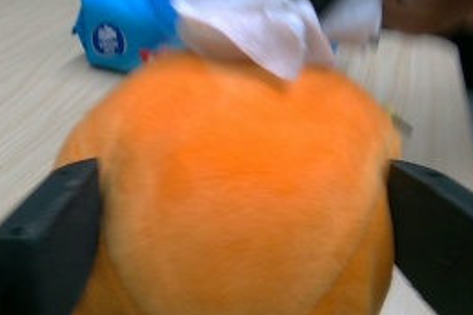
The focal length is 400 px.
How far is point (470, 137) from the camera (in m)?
0.28
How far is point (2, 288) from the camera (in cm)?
6.1
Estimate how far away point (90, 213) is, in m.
0.08
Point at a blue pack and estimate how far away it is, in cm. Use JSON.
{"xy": [126, 20], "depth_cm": 31.0}
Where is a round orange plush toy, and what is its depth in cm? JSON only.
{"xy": [237, 286], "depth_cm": 7.1}
